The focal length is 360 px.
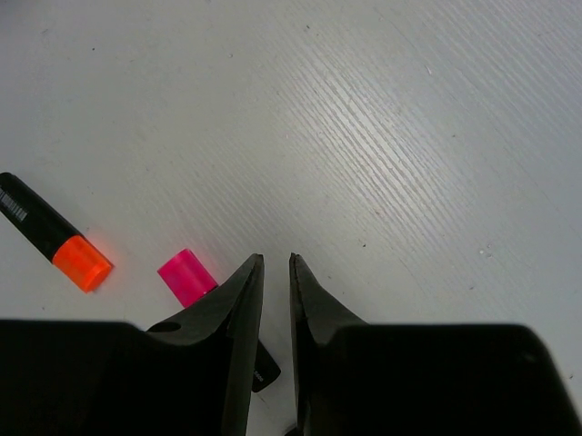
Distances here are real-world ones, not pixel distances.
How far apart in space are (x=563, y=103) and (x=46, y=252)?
35.0 centimetres

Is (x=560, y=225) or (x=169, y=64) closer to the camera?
(x=560, y=225)

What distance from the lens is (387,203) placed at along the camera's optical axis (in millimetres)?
231

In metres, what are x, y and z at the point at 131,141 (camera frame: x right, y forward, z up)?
(-0.112, 0.249, 0.058)

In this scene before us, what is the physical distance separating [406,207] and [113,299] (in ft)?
0.704

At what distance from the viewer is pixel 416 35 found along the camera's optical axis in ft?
0.736

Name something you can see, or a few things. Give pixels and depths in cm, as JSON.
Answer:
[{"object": "pink cap", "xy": [186, 275], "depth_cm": 23.2}, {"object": "orange highlighter", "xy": [55, 241], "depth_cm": 24.2}]

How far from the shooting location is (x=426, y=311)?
23.1cm

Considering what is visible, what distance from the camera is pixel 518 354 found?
0.032 m

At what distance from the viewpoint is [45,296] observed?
0.261 m

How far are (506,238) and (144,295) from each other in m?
0.246

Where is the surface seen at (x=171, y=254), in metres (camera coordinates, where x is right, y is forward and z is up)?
(-0.084, 0.249, -0.022)

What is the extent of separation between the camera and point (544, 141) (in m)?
0.218

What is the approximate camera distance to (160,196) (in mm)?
248

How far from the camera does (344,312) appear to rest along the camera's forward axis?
87 millimetres

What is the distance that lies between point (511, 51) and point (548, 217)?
0.106 metres

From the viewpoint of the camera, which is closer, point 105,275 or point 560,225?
point 560,225
